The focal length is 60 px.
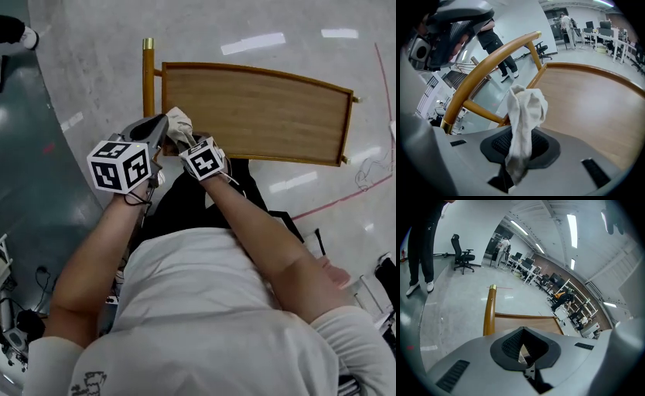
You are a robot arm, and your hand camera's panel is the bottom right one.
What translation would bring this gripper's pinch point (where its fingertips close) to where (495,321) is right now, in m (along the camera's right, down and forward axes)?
(-0.140, 0.053, 0.150)

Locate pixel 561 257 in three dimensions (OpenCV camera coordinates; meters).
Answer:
(2.714, -2.960, 3.100)

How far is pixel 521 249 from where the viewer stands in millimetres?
4196

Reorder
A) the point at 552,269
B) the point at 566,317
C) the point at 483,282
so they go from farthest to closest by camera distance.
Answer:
the point at 552,269 > the point at 566,317 > the point at 483,282

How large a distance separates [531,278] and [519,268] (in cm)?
105.5

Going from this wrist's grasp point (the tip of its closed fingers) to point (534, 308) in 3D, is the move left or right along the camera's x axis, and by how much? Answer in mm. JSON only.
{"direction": "right", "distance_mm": 379}

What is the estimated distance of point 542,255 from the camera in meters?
4.600

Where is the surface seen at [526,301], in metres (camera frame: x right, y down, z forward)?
(0.124, 0.057, 1.909)

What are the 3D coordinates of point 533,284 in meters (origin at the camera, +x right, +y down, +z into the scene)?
(0.825, -1.137, 4.215)

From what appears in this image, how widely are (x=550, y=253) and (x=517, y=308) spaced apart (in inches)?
199.67

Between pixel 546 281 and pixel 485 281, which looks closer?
pixel 485 281

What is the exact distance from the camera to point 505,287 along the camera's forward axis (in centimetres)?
182.0

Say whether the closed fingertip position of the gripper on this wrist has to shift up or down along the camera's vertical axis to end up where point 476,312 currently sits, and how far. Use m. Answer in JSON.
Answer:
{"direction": "down", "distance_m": 0.155}

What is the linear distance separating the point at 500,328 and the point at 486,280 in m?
1.800

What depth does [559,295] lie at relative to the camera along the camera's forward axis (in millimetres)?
2964

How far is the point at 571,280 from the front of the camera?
138.68 inches

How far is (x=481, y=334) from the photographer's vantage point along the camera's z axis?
635mm

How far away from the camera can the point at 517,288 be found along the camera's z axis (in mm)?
2273

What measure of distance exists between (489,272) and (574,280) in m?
5.355

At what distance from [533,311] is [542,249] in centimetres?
474.2

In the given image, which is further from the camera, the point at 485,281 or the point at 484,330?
the point at 485,281

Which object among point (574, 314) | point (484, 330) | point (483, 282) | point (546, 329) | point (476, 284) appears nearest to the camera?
point (484, 330)

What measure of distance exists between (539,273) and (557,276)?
1.717 m

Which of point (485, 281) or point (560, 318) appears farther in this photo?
point (560, 318)

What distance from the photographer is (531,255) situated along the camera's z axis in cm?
521.2

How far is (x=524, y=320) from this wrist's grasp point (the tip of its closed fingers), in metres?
0.278

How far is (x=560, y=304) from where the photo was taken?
2.366m
